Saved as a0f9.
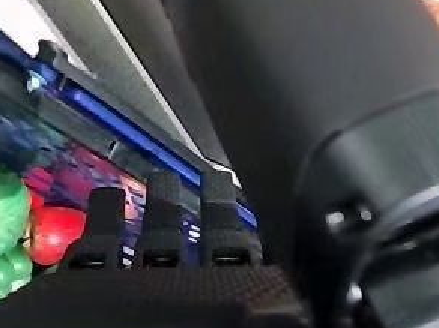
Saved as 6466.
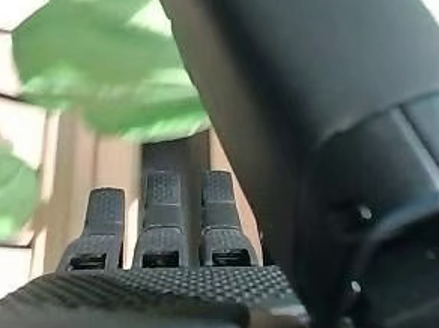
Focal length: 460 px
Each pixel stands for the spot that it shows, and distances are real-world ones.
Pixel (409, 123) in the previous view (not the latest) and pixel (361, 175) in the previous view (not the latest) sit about 0.008m from each other.
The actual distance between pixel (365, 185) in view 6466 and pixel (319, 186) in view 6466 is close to 0.005m.
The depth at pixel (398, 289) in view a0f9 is 0.061m.
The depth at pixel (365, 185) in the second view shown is 0.055m.
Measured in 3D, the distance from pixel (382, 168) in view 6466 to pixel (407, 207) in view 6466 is 0.005m.
